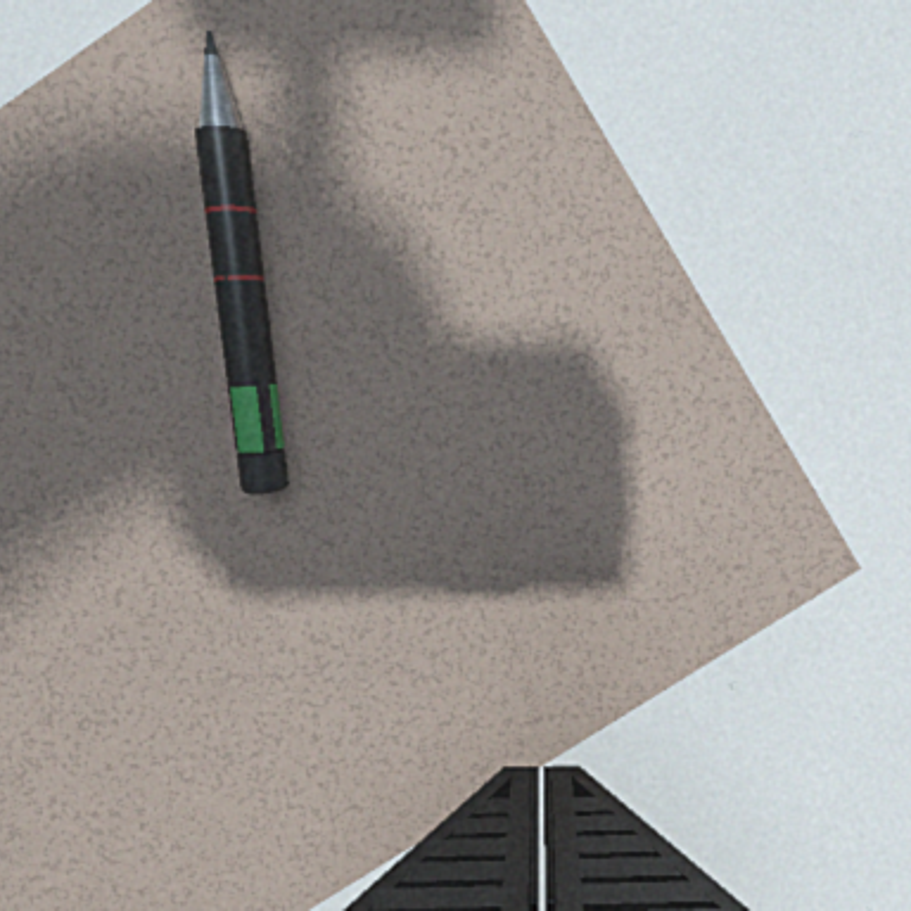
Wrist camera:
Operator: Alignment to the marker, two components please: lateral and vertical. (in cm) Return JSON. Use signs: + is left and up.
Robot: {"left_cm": 7.1, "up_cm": 9.4}
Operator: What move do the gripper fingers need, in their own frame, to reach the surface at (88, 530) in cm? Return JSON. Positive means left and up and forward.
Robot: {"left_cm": 11.8, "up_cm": 3.1, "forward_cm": 6.9}
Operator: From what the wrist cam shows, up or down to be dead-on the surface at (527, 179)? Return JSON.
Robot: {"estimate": "up"}
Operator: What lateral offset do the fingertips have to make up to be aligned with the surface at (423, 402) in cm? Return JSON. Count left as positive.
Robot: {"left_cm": 3.0}
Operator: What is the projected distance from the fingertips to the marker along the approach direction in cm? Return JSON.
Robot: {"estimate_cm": 6.0}
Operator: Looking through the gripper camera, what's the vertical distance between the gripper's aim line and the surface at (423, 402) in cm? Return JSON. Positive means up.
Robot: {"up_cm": 6.4}
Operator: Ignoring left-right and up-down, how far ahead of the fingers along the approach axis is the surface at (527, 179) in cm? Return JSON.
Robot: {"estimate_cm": 7.4}
